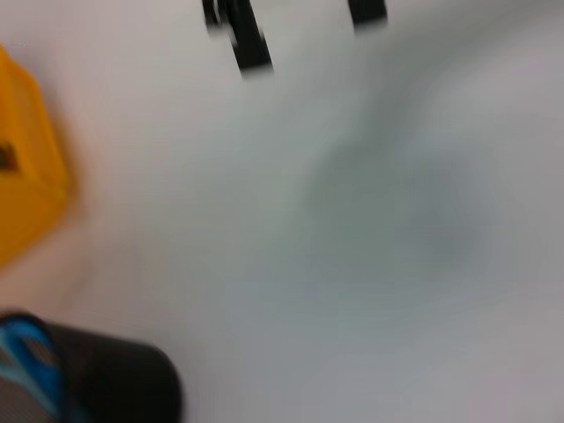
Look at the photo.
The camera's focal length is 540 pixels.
**Question:** Based on this photo, what's the distance between the pen holder at (107, 388) and the spot at (496, 175), in cm? Don't guess: give "missing" if it isn't shown.
**Answer:** 23.2

